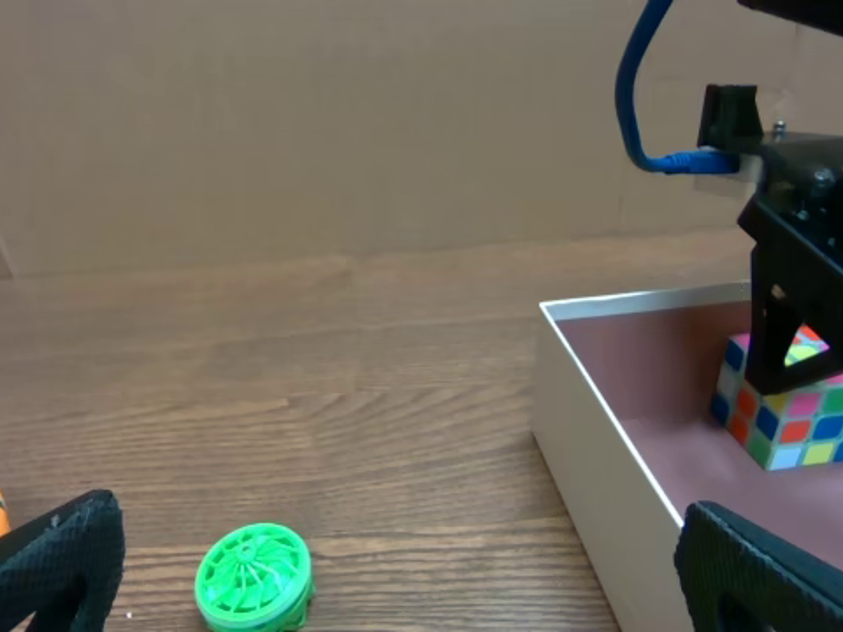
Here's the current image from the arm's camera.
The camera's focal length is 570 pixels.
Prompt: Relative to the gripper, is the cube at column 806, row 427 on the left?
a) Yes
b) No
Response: b)

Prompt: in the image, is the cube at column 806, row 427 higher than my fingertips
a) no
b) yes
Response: b)

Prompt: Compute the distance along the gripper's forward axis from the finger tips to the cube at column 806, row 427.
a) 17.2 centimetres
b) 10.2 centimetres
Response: a)

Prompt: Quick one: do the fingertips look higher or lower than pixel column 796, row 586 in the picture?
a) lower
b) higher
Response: b)

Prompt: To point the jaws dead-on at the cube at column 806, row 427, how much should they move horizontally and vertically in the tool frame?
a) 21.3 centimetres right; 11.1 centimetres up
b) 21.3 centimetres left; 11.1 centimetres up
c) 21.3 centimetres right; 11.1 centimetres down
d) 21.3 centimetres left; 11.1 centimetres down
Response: c)

